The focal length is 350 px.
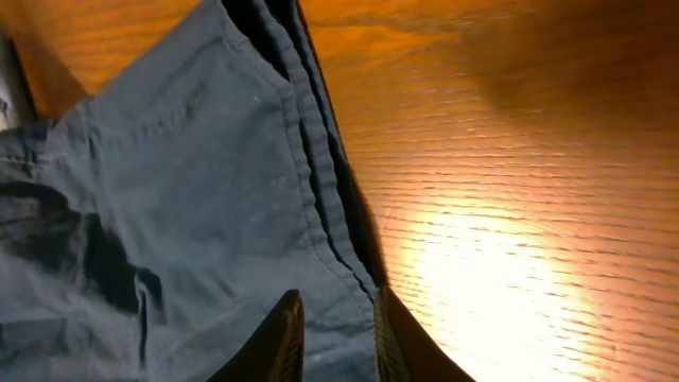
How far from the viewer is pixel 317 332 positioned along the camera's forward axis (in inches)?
8.46

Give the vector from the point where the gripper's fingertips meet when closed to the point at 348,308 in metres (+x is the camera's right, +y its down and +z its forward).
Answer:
(0.007, 0.036, 0.111)

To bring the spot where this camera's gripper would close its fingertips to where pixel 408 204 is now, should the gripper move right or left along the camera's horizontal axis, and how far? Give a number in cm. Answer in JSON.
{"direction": "right", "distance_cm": 3.6}

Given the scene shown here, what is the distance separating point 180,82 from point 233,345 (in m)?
0.20

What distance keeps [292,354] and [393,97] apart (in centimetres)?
12.3

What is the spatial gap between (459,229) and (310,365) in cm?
13.3

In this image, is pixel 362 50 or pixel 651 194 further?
pixel 362 50

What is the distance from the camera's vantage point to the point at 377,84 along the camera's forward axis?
6.48 inches

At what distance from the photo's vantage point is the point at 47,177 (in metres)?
0.37

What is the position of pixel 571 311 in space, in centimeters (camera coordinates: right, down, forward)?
(9.8, 5.1, 14.2)

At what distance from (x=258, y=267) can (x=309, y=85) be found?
127 mm

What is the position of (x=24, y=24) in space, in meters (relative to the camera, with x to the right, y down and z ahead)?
(-0.335, -0.177, 0.367)

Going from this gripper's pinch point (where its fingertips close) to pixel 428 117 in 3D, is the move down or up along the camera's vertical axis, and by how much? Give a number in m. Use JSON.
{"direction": "up", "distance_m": 0.068}

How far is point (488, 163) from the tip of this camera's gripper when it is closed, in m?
0.10

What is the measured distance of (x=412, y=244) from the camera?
0.18m

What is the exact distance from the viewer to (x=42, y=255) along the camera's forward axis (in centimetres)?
35.4

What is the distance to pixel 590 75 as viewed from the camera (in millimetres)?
120

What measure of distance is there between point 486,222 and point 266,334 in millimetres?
118

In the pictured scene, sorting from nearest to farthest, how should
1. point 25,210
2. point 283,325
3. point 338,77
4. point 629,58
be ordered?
point 283,325, point 629,58, point 338,77, point 25,210

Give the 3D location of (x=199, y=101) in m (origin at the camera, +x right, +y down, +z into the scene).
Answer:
(-0.091, -0.059, 0.230)

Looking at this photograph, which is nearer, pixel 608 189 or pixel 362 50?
pixel 608 189

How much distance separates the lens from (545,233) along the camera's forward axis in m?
0.14

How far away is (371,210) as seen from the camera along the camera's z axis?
185 mm

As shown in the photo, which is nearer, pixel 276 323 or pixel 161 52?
pixel 276 323

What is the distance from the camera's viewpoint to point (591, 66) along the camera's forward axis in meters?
0.12

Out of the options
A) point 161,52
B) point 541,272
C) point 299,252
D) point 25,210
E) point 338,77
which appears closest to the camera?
point 541,272

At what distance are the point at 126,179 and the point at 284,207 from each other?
7.16 inches
